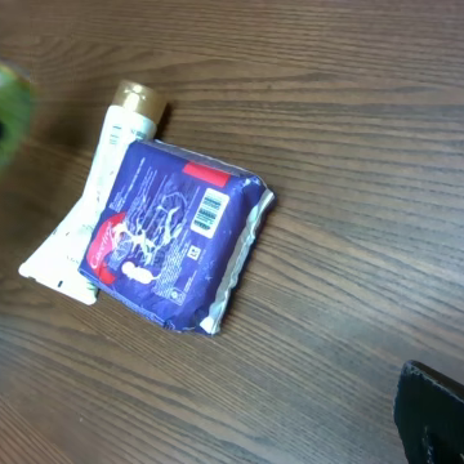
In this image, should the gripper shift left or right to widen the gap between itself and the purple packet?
right
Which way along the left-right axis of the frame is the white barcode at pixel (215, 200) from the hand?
right
